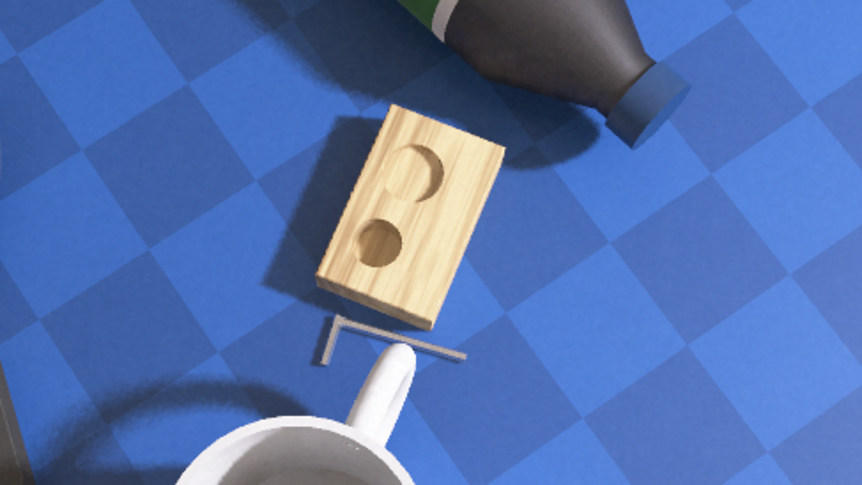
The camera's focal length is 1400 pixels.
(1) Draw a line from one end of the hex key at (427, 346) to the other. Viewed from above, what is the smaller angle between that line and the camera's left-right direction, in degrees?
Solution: 16
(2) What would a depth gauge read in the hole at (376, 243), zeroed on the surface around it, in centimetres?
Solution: 1.2
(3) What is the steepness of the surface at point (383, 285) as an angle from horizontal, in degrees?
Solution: 0
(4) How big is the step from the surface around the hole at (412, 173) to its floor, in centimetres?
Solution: 0.4
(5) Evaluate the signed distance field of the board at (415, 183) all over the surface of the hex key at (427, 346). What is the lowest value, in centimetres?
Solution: 0.4
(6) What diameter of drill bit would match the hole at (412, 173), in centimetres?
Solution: 2.2
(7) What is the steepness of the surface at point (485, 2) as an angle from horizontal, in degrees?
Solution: 43
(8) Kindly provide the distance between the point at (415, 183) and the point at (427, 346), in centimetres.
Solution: 5.9
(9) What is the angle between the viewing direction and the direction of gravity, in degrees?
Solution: 17
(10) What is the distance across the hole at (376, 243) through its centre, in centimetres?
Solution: 1.8
